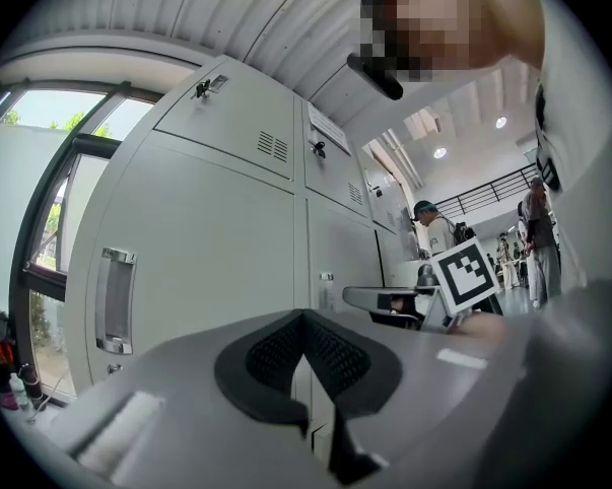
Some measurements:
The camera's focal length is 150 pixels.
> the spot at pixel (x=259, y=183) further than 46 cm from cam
no
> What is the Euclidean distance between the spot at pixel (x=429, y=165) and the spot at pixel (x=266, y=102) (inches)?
250.4 in
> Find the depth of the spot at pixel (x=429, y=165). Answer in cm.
413.5 cm
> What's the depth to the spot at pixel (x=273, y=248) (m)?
0.225 m
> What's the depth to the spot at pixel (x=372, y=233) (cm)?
46.6 cm
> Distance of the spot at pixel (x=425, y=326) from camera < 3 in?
no
